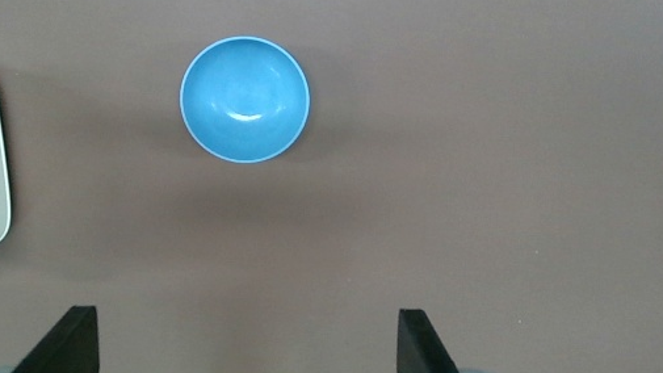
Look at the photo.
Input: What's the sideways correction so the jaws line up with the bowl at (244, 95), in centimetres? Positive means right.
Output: -3.3
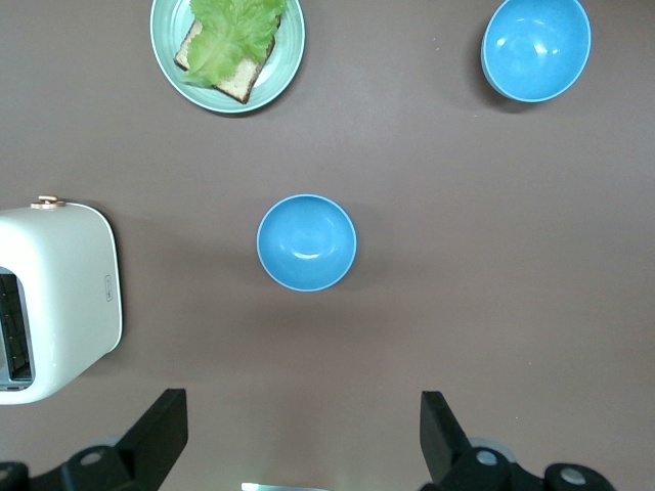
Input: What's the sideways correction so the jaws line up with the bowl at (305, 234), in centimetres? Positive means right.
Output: -2.7
